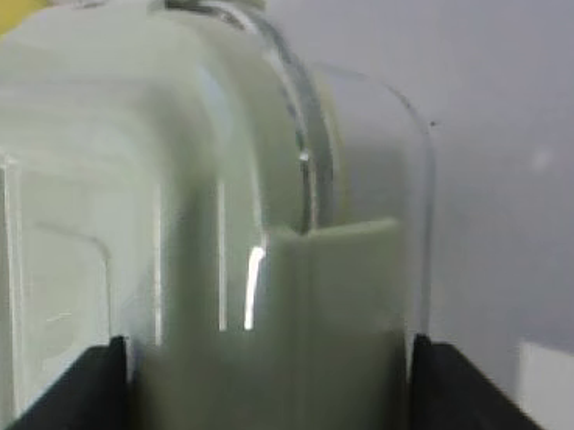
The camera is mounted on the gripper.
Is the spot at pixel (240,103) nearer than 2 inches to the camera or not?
No
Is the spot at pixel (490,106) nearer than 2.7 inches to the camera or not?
No
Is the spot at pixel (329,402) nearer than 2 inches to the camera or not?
No
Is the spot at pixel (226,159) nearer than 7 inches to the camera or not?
Yes
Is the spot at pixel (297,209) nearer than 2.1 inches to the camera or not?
No
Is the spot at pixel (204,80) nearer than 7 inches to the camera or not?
Yes
